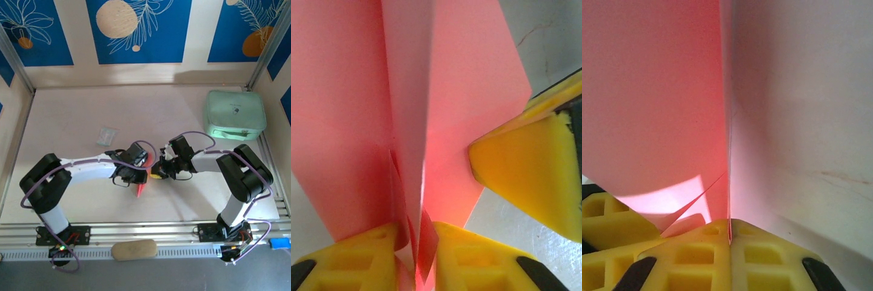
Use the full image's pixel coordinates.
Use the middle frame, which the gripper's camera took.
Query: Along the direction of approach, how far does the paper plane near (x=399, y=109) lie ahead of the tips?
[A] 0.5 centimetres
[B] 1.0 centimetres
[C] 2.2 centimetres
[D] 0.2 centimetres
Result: [C] 2.2 centimetres
